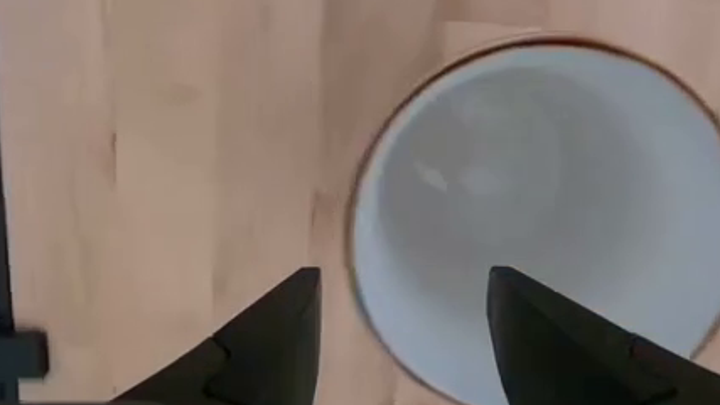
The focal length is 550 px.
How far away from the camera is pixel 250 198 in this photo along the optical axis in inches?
9.93

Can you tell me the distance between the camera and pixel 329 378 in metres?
0.272

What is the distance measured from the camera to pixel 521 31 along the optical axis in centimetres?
22.3

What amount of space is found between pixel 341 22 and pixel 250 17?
1.52 inches

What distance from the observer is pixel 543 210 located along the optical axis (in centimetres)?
24.0

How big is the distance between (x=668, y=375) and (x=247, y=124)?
204 millimetres

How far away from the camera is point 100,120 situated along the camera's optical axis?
244 millimetres

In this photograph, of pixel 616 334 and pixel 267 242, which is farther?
pixel 267 242

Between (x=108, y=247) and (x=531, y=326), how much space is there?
22.7cm

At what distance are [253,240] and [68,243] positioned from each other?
0.089 meters

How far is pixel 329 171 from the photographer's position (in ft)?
0.807

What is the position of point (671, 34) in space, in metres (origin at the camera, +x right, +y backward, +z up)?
(0.126, -0.219, 0.068)

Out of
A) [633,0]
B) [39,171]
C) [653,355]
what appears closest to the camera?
[653,355]

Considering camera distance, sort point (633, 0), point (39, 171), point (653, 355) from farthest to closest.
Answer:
1. point (39, 171)
2. point (633, 0)
3. point (653, 355)

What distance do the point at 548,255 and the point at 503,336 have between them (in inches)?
5.89

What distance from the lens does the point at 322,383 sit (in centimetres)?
27.3

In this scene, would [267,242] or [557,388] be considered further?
[267,242]

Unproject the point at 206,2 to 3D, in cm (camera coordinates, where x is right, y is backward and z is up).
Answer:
(-6.5, -22.9, 8.4)

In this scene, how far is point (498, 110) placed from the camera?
0.755ft

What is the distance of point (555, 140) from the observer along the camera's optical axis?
231 mm

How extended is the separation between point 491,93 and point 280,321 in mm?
174

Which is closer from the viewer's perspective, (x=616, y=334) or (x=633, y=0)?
(x=616, y=334)

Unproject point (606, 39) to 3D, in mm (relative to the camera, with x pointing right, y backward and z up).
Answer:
(100, -222, 66)
